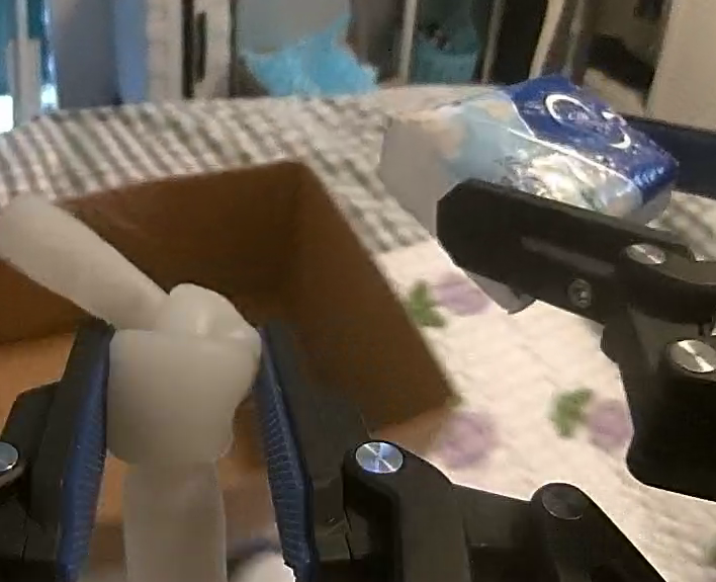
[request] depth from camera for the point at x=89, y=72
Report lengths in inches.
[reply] 68.5 in
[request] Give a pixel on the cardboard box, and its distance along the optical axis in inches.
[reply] x=286, y=302, 15.2 in
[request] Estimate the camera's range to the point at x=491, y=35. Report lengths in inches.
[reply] 90.8 in
